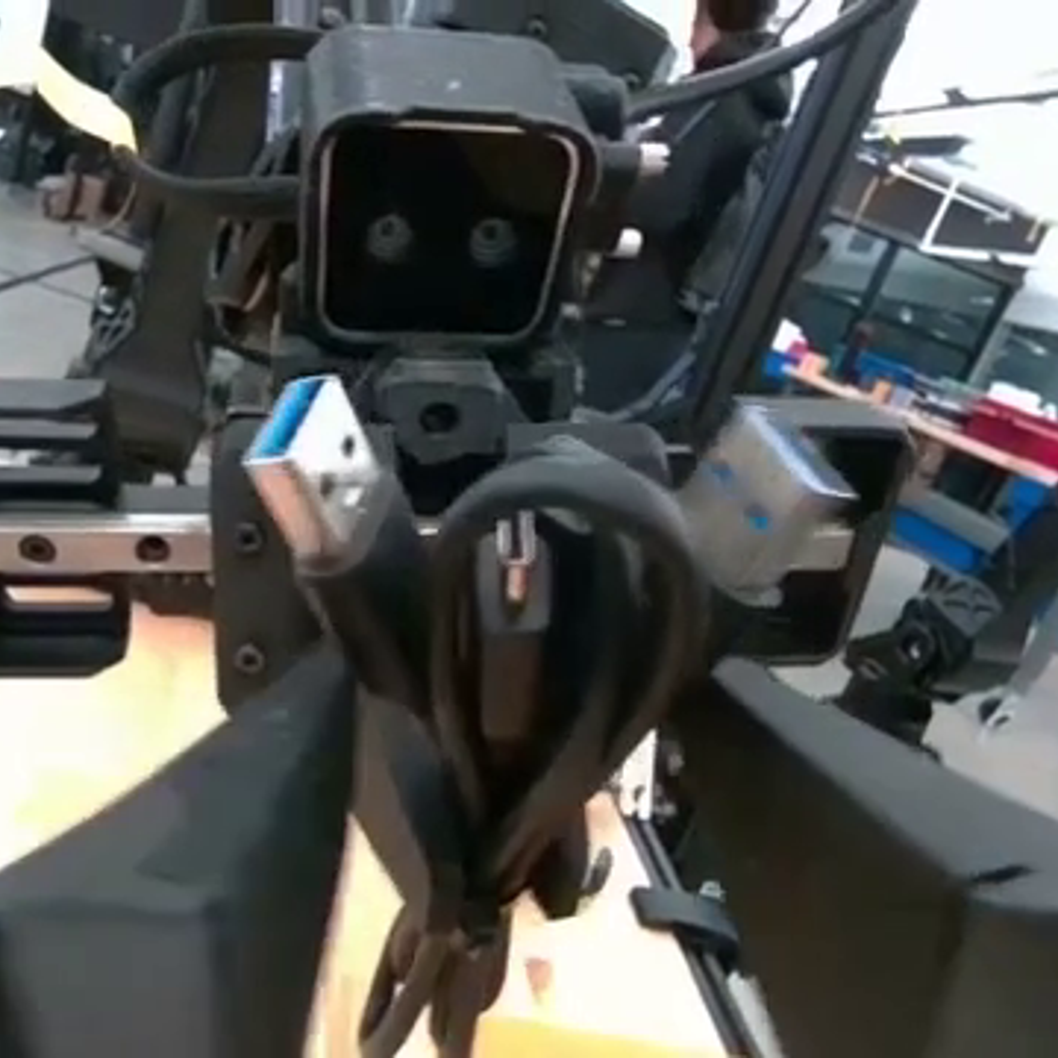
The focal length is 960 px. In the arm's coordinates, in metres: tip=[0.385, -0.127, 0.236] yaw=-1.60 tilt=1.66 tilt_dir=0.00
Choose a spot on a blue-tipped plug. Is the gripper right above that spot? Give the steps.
Blue-tipped plug: at (330, 474)
Going straight down, the gripper lands at: (479, 779)
Offset right in the picture ≈ -0.027 m
Offset up in the picture ≈ -0.012 m (measured in the arm's xy plane; from this camera angle, the point appears above the landing spot)
Picture right, in the arm's axes = (cos(yaw), sin(yaw)) = (cos(-1.60), sin(-1.60)) = (-0.029, -1.000)
Picture up, in the arm's axes = (-sin(yaw), cos(yaw)) = (1.000, -0.029)
Move = offset right · picture right + offset up · picture up = -0.027 · (-0.029, -1.000) + (-0.012) · (1.000, -0.029) = (-0.011, 0.027) m
New position = tip + move = (0.385, -0.127) + (-0.011, 0.027) = (0.374, -0.100) m
Length of the move = √((-0.011)² + 0.027²) = 0.029 m
Lined up (within 0.02 m)? 0.029 ≥ 0.02, so no
